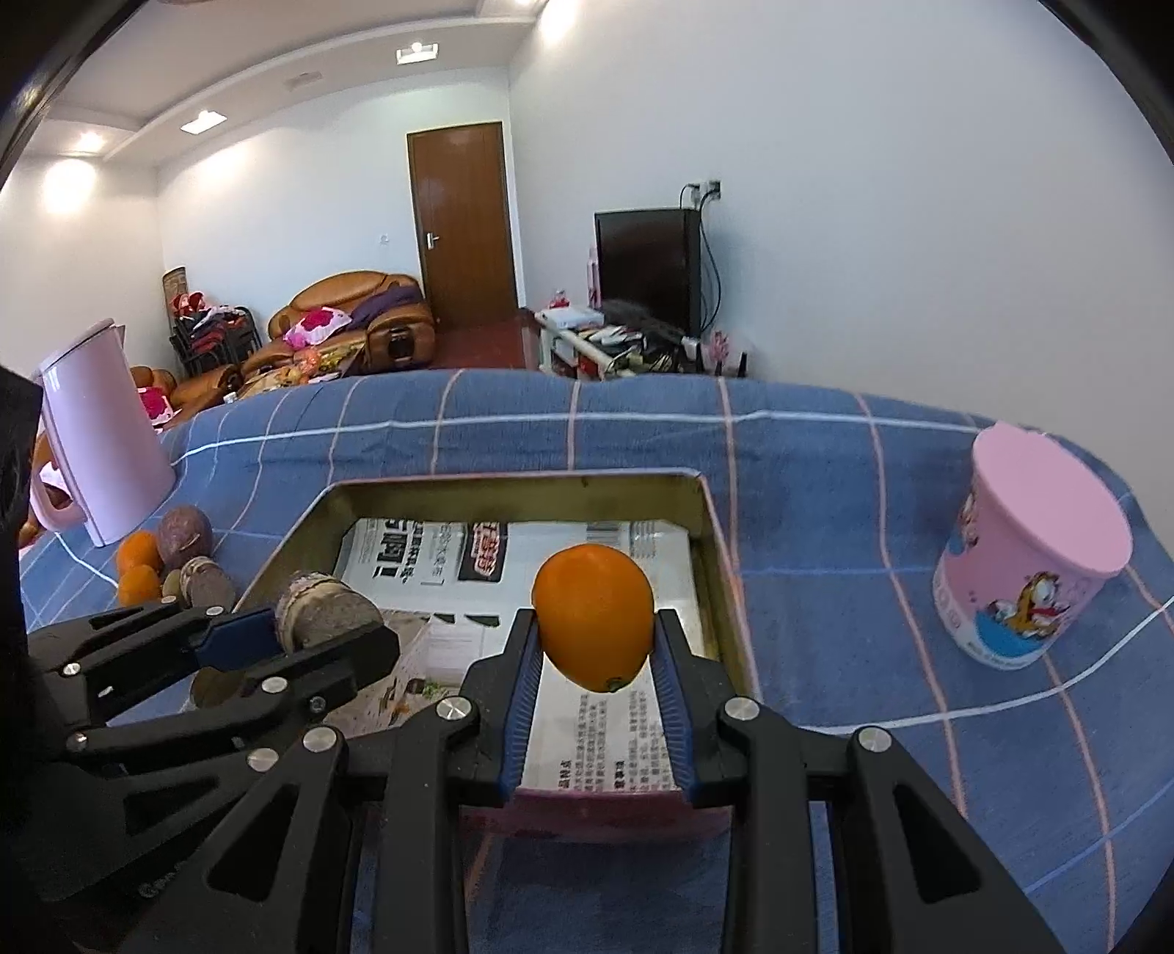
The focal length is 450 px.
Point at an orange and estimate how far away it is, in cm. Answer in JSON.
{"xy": [593, 616], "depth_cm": 10.6}
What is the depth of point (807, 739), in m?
0.069
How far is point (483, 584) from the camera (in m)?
0.219
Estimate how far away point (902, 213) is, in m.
0.665
